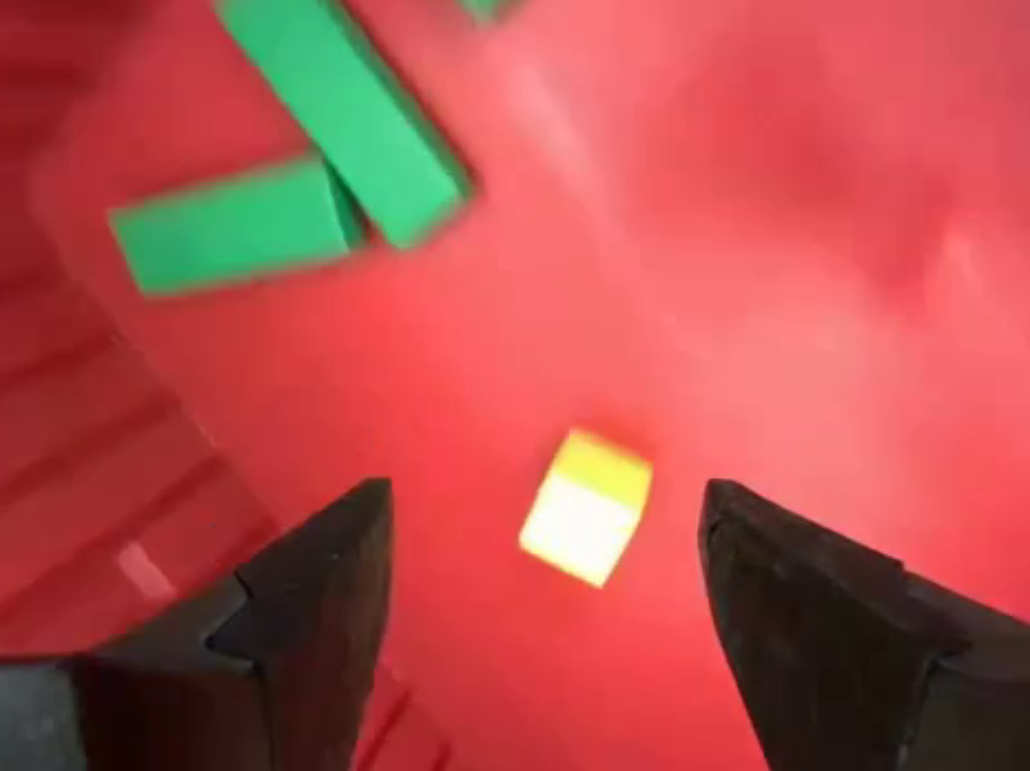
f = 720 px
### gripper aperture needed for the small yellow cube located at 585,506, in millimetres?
31

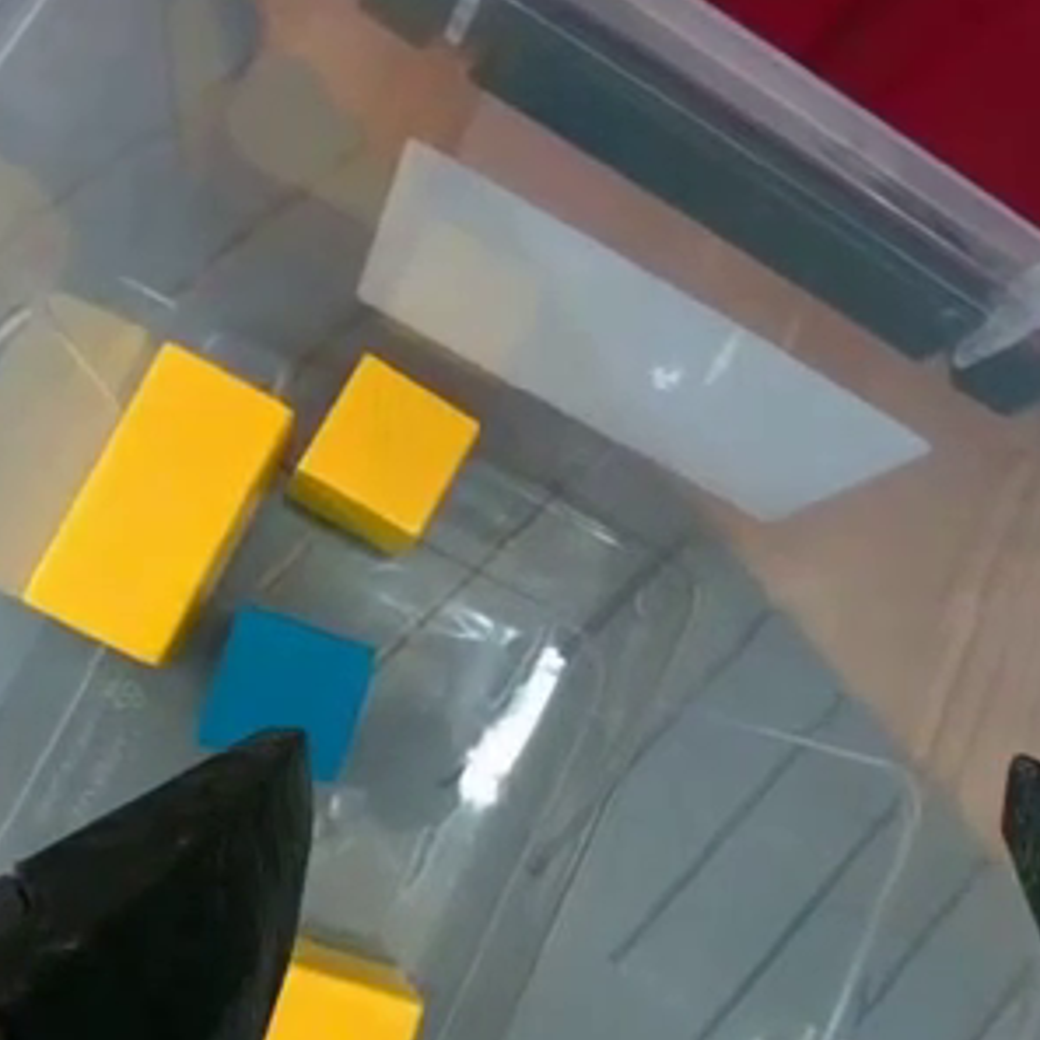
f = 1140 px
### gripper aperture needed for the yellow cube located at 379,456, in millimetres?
30

